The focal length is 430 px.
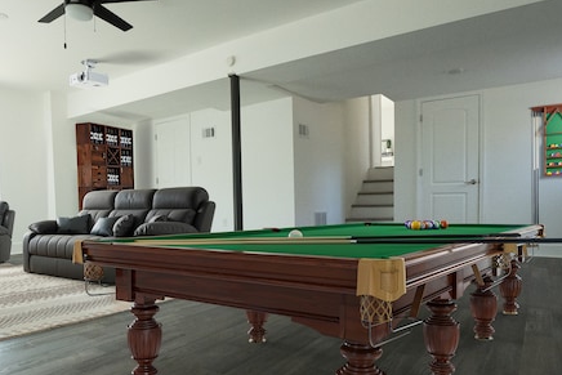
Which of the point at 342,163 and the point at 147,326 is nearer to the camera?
the point at 147,326

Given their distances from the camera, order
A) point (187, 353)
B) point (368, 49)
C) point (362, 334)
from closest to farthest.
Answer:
point (362, 334)
point (187, 353)
point (368, 49)

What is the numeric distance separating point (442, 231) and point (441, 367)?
0.70 metres

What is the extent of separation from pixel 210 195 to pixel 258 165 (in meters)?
1.26

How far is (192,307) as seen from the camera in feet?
10.3

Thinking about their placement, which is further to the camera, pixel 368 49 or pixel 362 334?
pixel 368 49

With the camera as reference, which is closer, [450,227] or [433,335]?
[433,335]

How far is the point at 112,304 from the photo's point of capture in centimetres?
323

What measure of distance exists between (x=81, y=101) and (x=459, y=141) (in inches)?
253

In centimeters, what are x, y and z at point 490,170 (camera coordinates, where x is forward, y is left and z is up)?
(640, -302, 22)

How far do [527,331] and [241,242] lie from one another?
195 cm

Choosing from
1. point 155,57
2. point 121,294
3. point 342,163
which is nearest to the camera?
point 121,294

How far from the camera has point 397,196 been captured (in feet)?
23.0

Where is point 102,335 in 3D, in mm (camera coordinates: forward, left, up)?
(2444, 1075, -892)

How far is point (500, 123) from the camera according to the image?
20.9ft

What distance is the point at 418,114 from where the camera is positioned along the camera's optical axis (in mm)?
6992

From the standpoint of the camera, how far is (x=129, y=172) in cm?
855

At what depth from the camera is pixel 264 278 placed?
118 centimetres

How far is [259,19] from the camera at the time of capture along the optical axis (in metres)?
4.89

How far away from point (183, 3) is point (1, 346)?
3553 mm

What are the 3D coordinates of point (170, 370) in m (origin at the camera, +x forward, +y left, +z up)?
(1.91, 0.52, -0.86)

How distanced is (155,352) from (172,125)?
704cm

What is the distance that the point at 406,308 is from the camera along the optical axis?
1.30 m
